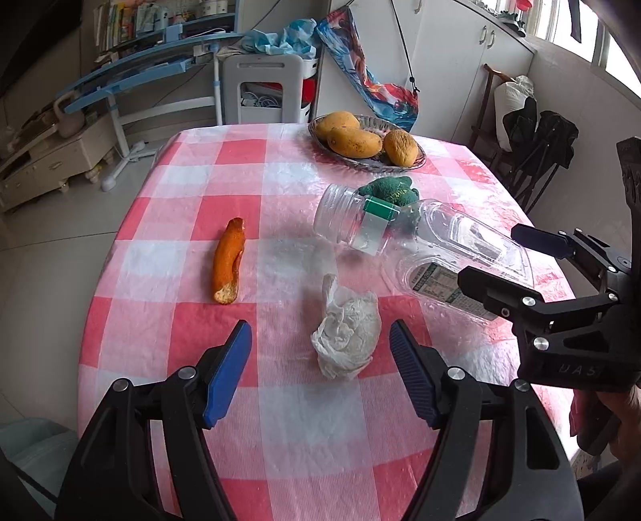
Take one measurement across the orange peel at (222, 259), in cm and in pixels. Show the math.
Real span ≈ 1.9 cm
Edges: (212, 258), (241, 262)
Span in the image = √((241 − 212)² + (262 − 258)²) = 29 px
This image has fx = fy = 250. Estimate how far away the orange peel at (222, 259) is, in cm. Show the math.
Distance = focal length × real span ÷ span in the image = 250 × 1.9 ÷ 29 = 16.4 cm
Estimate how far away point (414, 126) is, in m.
1.060
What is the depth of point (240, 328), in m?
0.107
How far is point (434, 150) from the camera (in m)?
0.325
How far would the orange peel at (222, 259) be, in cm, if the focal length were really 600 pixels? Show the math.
Distance = focal length × real span ÷ span in the image = 600 × 1.9 ÷ 29 = 39.3 cm
